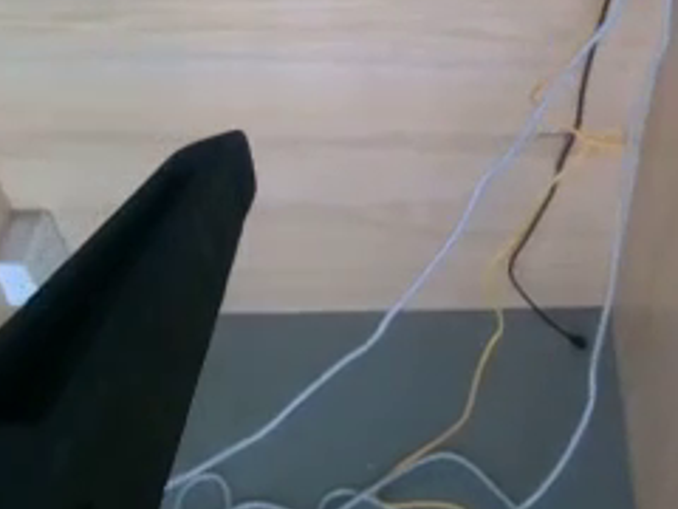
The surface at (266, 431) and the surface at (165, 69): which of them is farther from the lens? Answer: the surface at (266, 431)
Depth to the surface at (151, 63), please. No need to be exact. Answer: Looks like 1.11 metres.
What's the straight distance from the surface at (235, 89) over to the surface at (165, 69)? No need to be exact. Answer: About 0.08 metres apart.
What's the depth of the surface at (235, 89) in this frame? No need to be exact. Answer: I'd say 1.12 metres.
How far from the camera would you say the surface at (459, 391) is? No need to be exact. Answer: Around 1.29 metres.
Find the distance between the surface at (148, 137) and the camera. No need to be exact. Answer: Roughly 1.19 metres.
